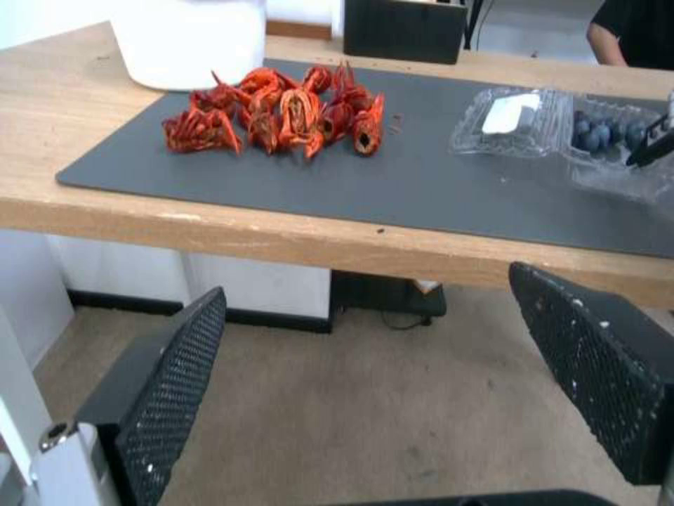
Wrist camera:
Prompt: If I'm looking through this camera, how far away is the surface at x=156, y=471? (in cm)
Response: 7.8

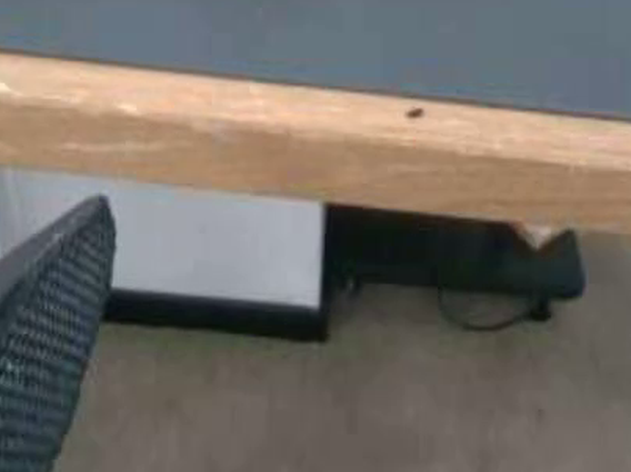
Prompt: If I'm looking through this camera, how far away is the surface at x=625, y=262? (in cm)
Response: 143.7

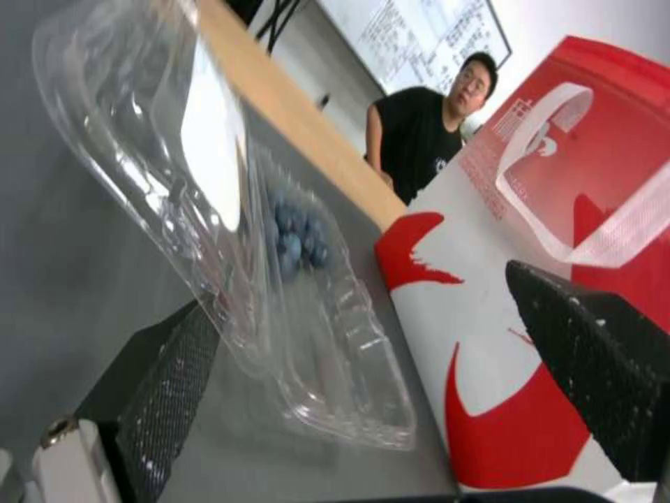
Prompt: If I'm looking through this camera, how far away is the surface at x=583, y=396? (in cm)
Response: 8.7

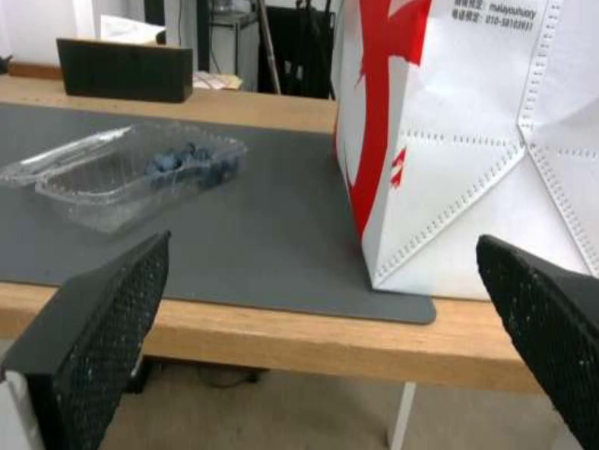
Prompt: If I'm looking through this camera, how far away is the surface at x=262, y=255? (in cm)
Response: 32.3

